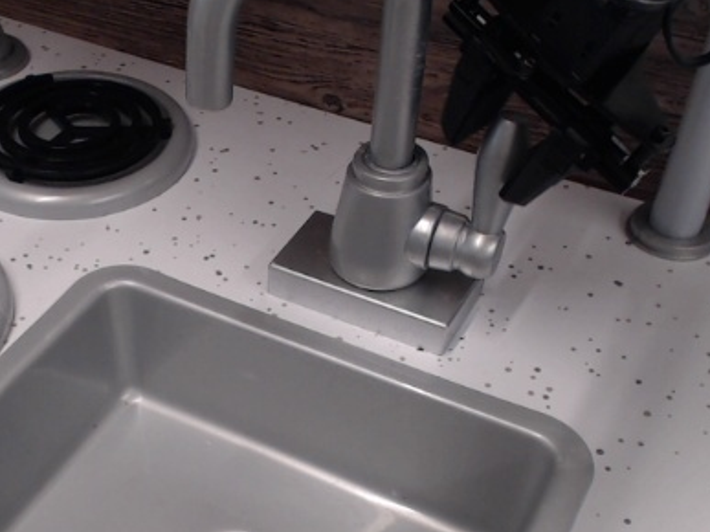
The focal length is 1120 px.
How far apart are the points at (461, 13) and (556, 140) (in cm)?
6.6
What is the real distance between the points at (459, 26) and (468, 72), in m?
0.020
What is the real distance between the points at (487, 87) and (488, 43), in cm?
2.4
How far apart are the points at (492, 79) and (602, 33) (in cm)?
6.5
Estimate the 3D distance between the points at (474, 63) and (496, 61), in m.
0.009
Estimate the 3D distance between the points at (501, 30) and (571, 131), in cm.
4.8
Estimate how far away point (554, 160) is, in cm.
43.6
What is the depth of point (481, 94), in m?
0.459
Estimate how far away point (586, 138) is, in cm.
42.3
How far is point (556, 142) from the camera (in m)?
0.430
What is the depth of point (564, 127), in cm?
42.8
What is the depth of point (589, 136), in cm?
42.4
